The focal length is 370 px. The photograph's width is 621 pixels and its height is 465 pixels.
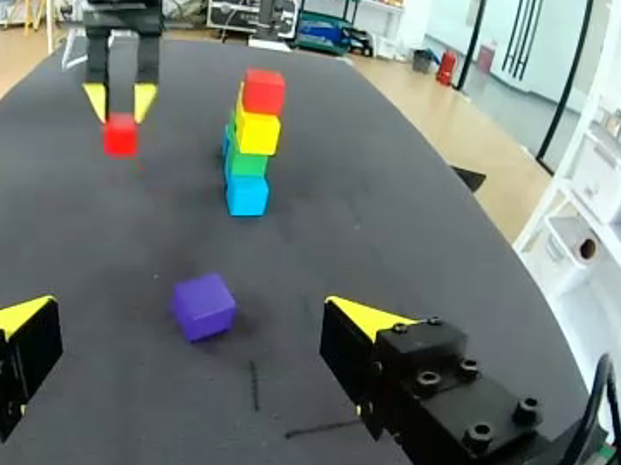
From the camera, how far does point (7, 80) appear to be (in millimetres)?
1869

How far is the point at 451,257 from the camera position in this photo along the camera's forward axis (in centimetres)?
36.4

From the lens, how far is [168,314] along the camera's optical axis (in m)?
0.230

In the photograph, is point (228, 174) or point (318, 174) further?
point (318, 174)

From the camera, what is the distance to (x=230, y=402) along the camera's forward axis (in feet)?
0.656

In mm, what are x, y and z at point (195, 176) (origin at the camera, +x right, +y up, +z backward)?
(-115, 56, -351)

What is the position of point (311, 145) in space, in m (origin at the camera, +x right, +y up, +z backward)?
(0.003, 0.110, -0.461)

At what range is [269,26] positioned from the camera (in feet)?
8.151

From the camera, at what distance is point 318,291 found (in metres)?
0.285

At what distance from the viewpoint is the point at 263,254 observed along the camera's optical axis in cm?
29.9

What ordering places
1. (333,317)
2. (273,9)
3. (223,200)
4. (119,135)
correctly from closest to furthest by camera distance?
(333,317), (119,135), (223,200), (273,9)

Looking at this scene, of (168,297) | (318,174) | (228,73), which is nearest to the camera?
(168,297)

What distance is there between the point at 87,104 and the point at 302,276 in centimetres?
37.5

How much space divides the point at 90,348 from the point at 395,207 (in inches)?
12.96

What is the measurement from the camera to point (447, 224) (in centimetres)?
40.5

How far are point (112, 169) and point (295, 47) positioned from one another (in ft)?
13.126

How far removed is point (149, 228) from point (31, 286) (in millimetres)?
110

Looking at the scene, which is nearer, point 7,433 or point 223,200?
point 7,433

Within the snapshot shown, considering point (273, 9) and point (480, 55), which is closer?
point (273, 9)

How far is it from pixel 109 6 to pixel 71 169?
0.557ft

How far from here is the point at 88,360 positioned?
18.5 centimetres

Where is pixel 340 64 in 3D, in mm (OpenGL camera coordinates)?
(90, 394, -813)

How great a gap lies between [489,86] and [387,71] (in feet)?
4.539
